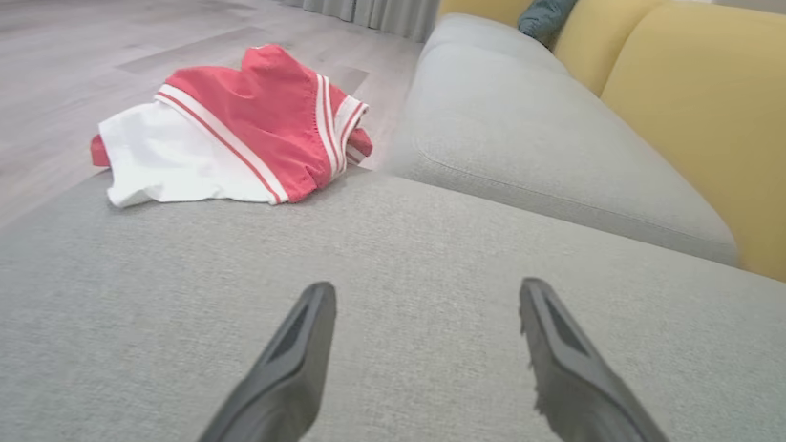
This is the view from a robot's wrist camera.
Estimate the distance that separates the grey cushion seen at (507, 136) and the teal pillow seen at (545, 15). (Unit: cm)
Approx. 187.3 cm
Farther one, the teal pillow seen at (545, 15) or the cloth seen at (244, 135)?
The teal pillow
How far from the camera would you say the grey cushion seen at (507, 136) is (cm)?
Approx. 74.5 cm
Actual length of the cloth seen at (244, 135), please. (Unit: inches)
Approx. 9.0 in
